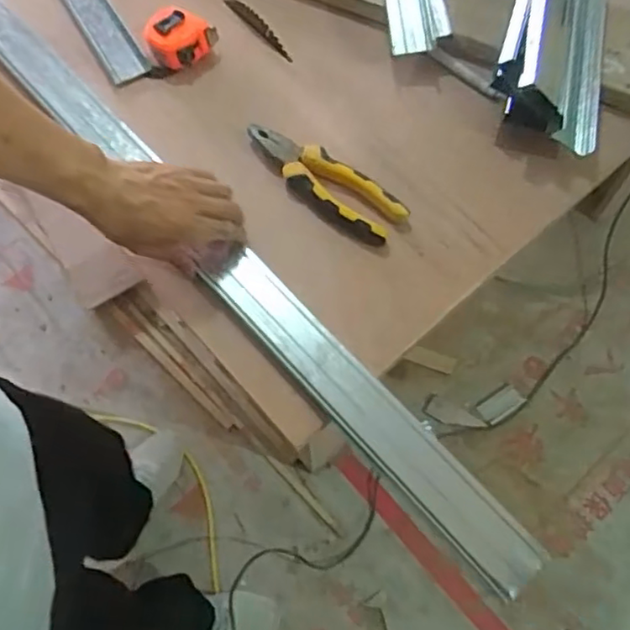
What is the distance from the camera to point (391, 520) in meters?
1.214

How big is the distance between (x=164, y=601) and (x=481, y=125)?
3.042 feet

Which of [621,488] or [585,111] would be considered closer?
[585,111]

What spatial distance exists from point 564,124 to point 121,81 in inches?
19.21

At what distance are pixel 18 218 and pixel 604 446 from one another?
1.418 meters

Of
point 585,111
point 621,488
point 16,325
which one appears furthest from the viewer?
point 16,325

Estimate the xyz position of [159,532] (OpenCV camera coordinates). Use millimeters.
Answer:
(-305, 426, 1187)

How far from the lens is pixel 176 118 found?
696 mm

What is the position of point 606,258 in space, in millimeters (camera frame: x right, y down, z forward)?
(675, -131, 1409)

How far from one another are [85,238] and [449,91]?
99.4 cm

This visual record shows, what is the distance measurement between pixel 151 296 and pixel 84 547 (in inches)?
21.89

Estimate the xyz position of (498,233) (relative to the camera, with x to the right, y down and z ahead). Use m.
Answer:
(0.183, -0.081, 0.605)

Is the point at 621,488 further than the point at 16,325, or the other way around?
the point at 16,325

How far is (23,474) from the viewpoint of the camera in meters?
0.389

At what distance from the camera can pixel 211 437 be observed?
50.24 inches

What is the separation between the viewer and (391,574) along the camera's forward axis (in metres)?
1.165

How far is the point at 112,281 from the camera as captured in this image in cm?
137.8

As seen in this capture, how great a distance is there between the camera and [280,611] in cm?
113.4

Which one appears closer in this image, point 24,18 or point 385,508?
point 24,18

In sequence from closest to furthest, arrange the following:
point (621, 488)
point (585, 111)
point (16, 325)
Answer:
point (585, 111)
point (621, 488)
point (16, 325)

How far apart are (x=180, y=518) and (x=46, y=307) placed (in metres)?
0.568

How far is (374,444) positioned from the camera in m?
0.517

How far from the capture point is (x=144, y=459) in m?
1.244
